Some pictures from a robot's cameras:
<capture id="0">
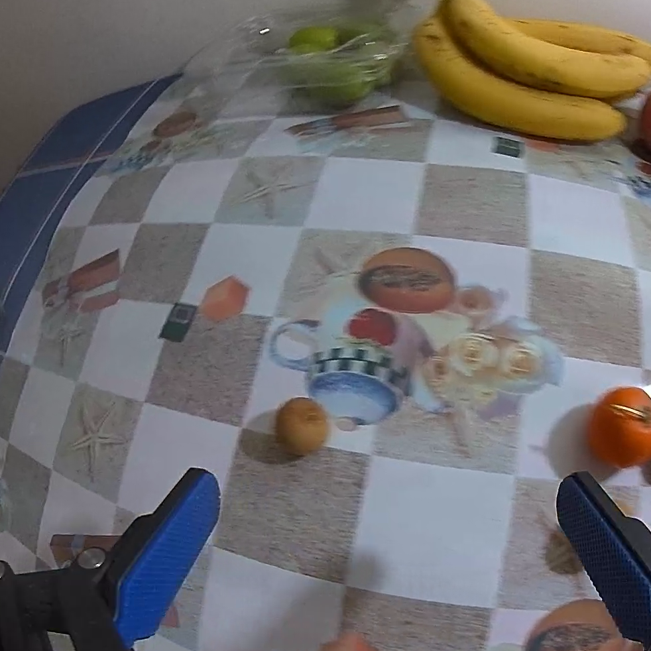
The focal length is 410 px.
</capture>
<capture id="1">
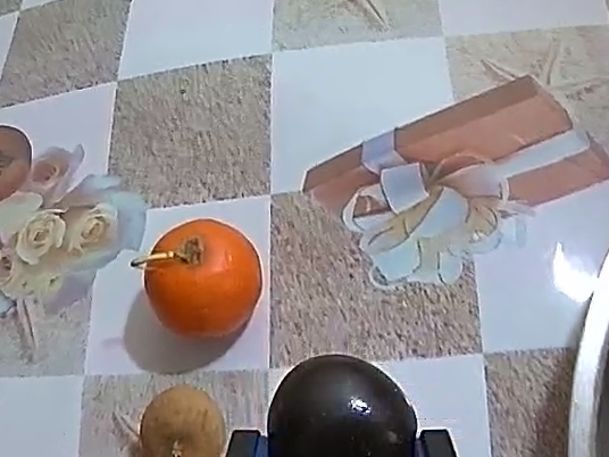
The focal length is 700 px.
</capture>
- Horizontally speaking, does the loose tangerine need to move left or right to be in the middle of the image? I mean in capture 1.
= right
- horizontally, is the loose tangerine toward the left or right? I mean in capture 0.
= right
